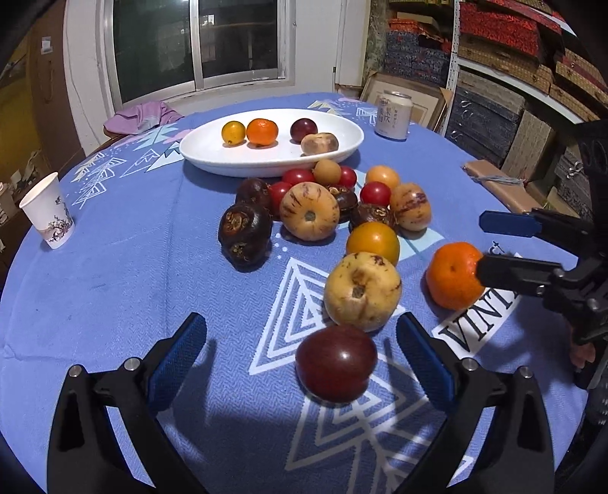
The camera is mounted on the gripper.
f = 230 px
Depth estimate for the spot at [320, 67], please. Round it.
117 cm.
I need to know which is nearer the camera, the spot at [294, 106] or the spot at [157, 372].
The spot at [157, 372].
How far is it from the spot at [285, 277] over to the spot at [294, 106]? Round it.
51 cm.
